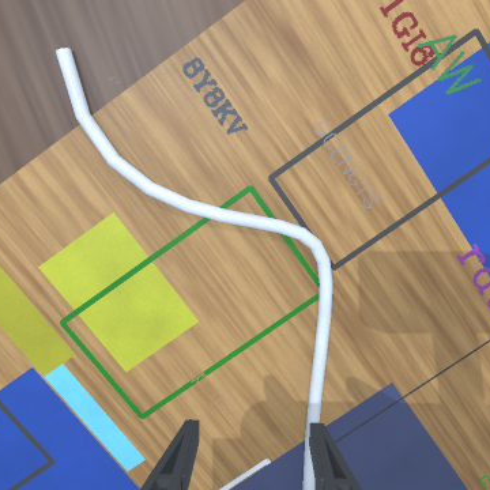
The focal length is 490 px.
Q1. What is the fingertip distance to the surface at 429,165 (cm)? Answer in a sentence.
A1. The distance separating the surface at 429,165 from the fingertips is 14.7 centimetres.

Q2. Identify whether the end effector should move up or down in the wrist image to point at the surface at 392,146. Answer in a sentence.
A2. In my own camera frame, to point at the surface at 392,146 I have to go up.

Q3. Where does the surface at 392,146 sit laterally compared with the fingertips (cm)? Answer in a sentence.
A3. Compared with the fingertips, the surface at 392,146 sits off to the side by 6.2 centimetres right.

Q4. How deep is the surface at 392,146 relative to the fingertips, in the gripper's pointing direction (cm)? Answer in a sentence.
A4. The axial distance from the jaws to the surface at 392,146 is 9.5 centimetres.

